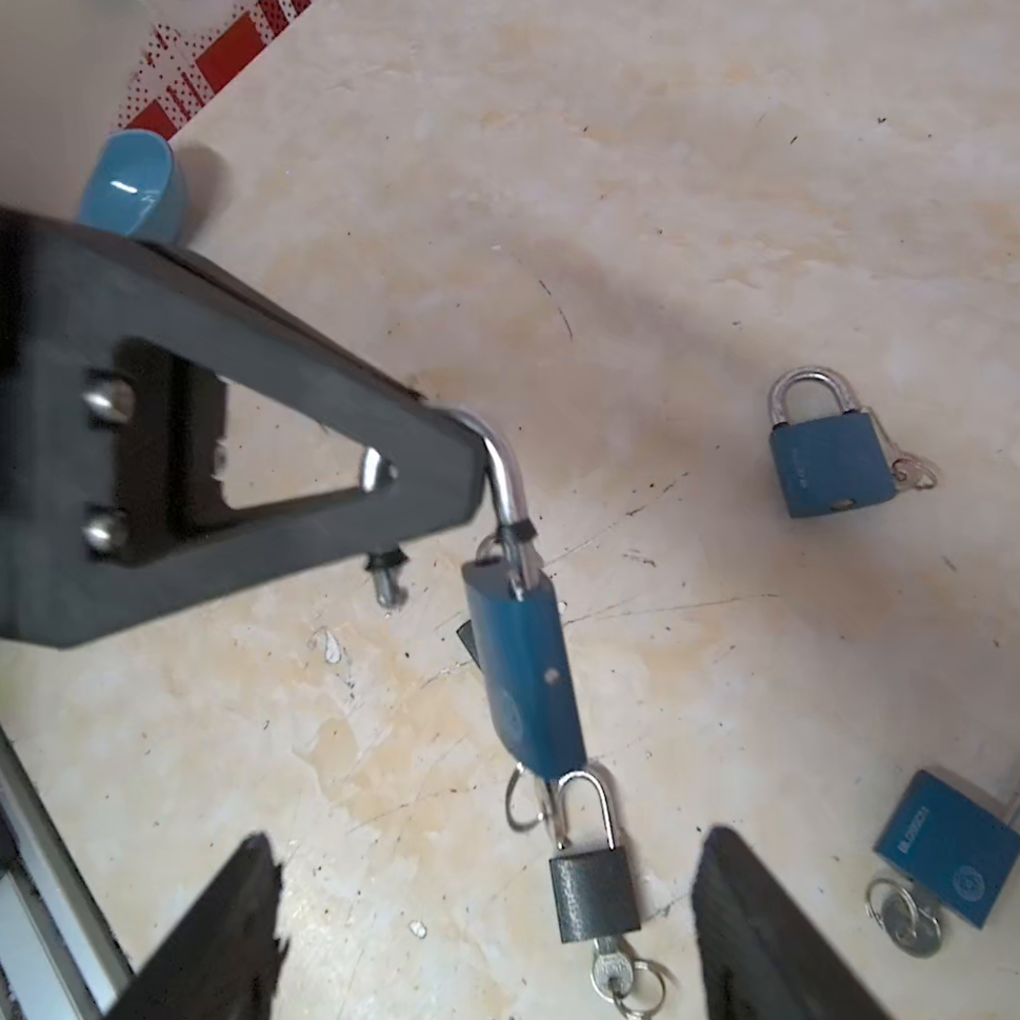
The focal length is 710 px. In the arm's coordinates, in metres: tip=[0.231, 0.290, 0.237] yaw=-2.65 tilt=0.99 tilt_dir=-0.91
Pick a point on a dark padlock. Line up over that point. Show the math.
Dark padlock: pixel (588, 876)
Where the gripper would land: (608, 891)
Error right in the picture ≈ -0.007 m
Error up in the picture ≈ 0.006 m
Picture right, in the arm's axes = (cos(yaw), sin(yaw)) = (cos(-2.65), sin(-2.65)) = (-0.882, -0.472)
Picture up, in the arm's axes = (-sin(yaw), cos(yaw)) = (0.472, -0.882)
Move = error right * picture right + error up * picture up = -0.007 * (-0.882, -0.472) + 0.006 * (0.472, -0.882) = (0.009, -0.002) m
Target = tip + move = (0.231, 0.290) + (0.009, -0.002) = (0.240, 0.288) m
Distance to move = sqrt(0.009^2 + (-0.002)^2) = 0.009 m
Already lined up (within 0.02 m)? 0.009 < 0.02, so yes
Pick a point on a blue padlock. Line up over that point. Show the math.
Blue padlock: pixel (841, 468)
Where the gripper would land: (608, 891)
Error right in the picture ≈ 0.118 m
Error up in the picture ≈ 0.156 m
Picture right, in the arm's axes = (cos(yaw), sin(yaw)) = (cos(-2.65), sin(-2.65)) = (-0.882, -0.472)
Picture up, in the arm's axes = (-sin(yaw), cos(yaw)) = (0.472, -0.882)
Move = error right * picture right + error up * picture up = 0.118 * (-0.882, -0.472) + 0.156 * (0.472, -0.882) = (-0.030, -0.193) m
Target = tip + move = (0.231, 0.290) + (-0.030, -0.193) = (0.201, 0.097) m
Distance to move = sqrt((-0.030)^2 + (-0.193)^2) = 0.195 m
Already lined up (within 0.02 m)? 0.195 >= 0.02, so no
